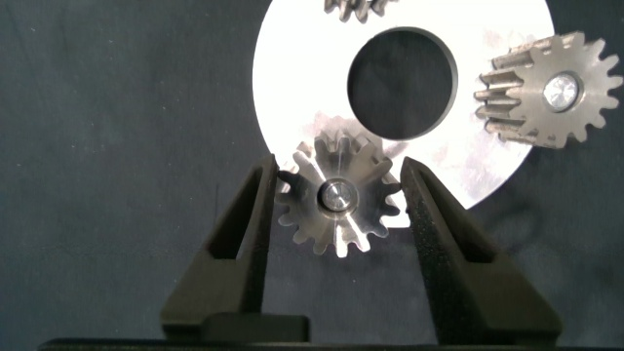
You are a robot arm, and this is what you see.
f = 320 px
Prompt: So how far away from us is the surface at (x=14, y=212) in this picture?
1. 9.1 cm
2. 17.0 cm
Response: 2

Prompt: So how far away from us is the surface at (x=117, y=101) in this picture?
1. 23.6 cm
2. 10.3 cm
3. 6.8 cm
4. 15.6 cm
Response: 4

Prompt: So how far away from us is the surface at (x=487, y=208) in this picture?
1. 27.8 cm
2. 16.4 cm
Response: 2

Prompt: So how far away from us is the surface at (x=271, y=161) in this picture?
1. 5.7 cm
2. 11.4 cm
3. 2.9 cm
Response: 2

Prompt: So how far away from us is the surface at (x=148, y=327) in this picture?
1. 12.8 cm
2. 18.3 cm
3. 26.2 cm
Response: 2

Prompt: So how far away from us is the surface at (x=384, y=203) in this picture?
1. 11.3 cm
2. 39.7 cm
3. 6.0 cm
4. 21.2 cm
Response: 1

